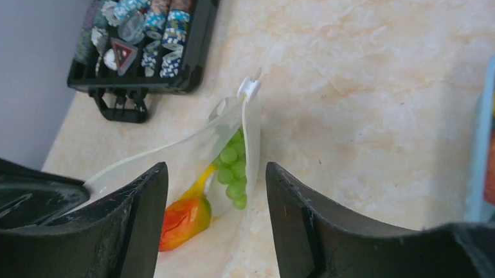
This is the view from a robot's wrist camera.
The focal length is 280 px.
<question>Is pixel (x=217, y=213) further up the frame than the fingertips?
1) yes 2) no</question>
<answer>2</answer>
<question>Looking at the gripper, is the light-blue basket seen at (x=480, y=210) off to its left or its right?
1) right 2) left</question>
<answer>1</answer>
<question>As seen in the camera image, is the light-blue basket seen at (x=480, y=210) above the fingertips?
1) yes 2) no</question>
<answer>2</answer>
